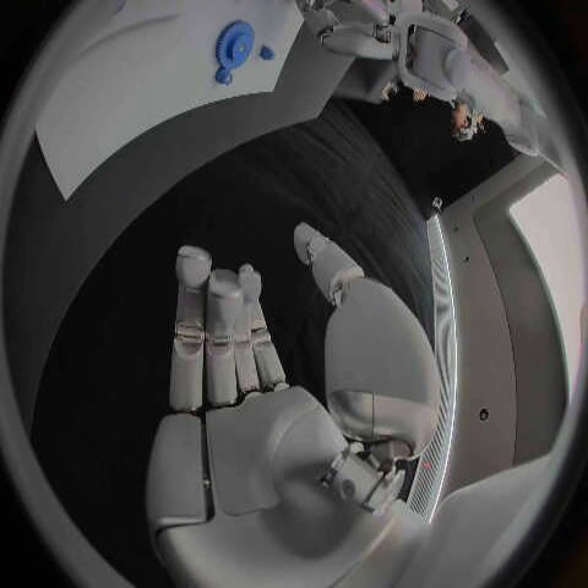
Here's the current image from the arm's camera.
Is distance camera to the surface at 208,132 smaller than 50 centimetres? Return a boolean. true
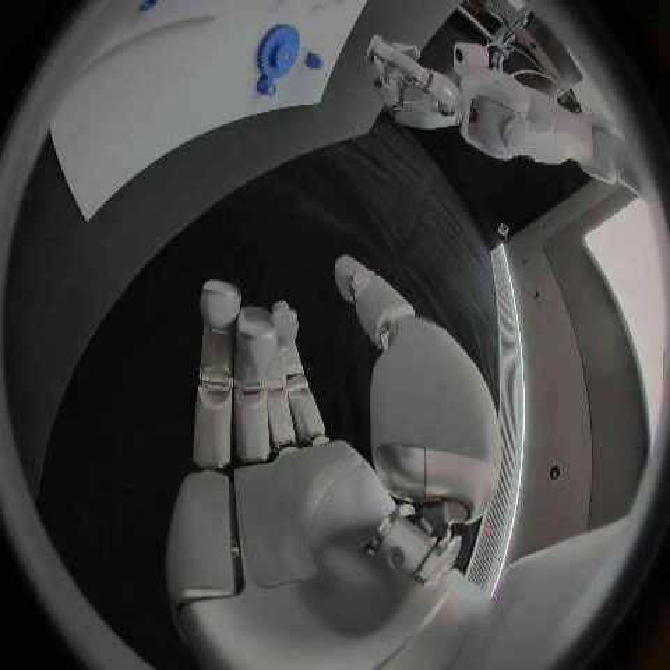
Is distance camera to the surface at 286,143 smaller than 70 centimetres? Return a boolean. true
